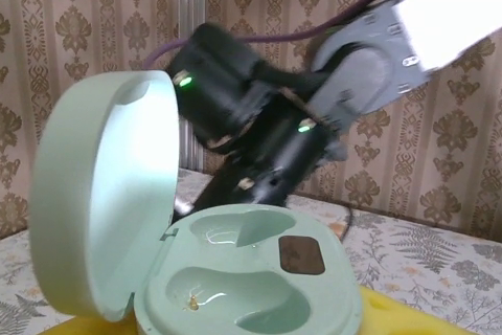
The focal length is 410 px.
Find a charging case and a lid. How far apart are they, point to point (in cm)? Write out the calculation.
Charging case: at (242, 292), depth ≈ 7.2 cm
Lid: at (105, 182), depth ≈ 7.1 cm
Gap across the image ≈ 3.1 cm
Depth gap = 7.2 − 7.1 = 0.1 cm
Straight-line distance = √(gap across the image² + depth gap²) = √(3.1² + 0.1²) = 3.1 cm
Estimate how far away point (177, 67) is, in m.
0.26
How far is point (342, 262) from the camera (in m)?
0.08
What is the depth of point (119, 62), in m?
0.75
